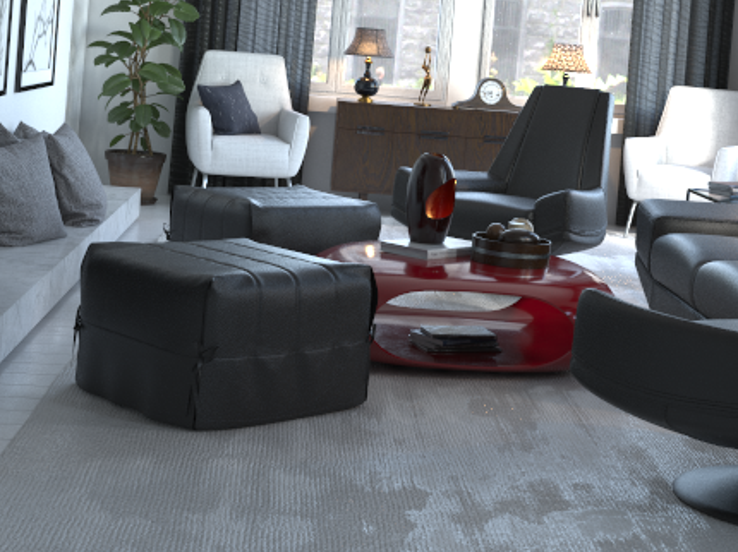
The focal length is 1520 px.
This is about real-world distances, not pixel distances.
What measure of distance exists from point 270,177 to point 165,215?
22.7 inches

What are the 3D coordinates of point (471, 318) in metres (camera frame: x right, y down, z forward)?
(0.35, 0.14, 5.22)

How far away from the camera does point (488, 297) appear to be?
231 inches

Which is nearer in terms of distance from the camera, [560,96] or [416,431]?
[416,431]

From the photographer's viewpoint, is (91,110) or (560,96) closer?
(560,96)

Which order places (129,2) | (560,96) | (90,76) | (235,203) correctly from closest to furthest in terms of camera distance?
(235,203), (560,96), (129,2), (90,76)

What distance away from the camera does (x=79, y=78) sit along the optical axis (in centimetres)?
838

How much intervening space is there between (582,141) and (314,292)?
2.69 meters

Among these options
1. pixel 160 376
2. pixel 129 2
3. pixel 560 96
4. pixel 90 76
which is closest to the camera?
pixel 160 376

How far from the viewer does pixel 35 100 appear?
6502 millimetres

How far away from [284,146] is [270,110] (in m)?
0.52

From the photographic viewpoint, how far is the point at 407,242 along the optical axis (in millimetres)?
4747

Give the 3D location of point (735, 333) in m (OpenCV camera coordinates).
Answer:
(0.74, 0.12, 3.07)

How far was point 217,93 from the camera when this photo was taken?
25.8ft

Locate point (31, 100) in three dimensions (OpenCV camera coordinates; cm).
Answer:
(-141, -74, 642)

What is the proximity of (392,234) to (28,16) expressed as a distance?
221 centimetres

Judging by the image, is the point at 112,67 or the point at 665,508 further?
the point at 112,67

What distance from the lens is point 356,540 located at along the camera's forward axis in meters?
3.01

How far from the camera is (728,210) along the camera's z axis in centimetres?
563

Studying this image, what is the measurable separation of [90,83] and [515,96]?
2377mm

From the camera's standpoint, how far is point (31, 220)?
17.6 ft

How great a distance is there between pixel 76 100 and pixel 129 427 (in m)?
4.93

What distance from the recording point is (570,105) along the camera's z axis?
20.9ft
